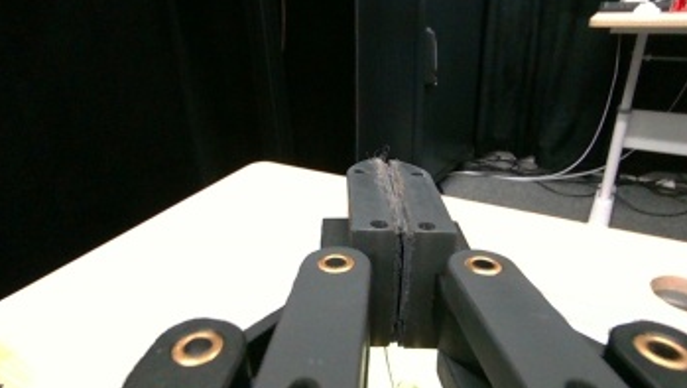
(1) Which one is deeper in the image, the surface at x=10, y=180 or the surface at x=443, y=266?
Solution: the surface at x=10, y=180
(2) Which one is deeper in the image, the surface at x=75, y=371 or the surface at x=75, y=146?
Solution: the surface at x=75, y=146
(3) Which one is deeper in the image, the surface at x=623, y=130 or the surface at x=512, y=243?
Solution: the surface at x=623, y=130
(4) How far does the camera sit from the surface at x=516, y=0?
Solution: 1.822 m
